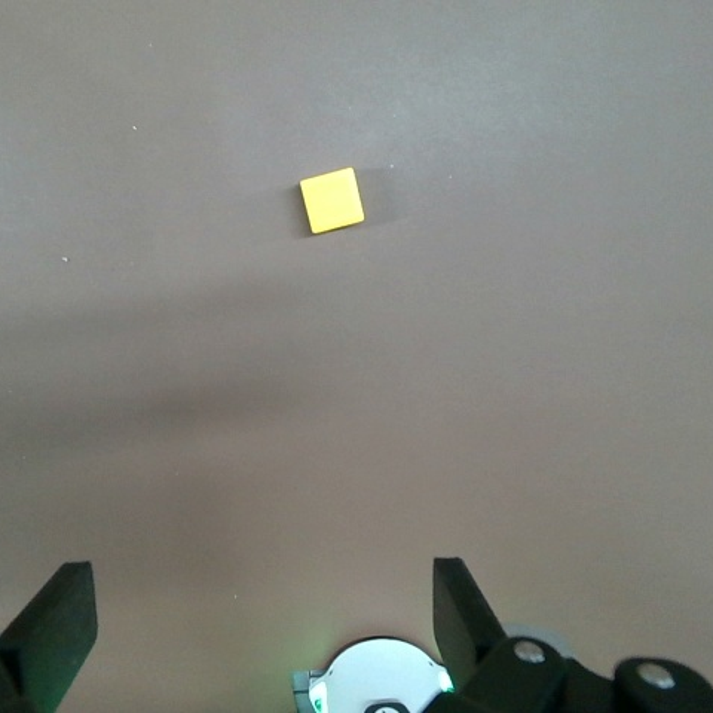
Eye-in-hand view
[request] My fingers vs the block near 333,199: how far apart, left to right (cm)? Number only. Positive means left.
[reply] -4.3
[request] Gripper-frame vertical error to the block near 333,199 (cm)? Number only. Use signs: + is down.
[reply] -16.3
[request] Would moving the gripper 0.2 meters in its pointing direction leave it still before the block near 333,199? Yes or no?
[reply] Yes
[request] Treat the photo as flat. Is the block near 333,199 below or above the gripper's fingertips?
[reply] Above
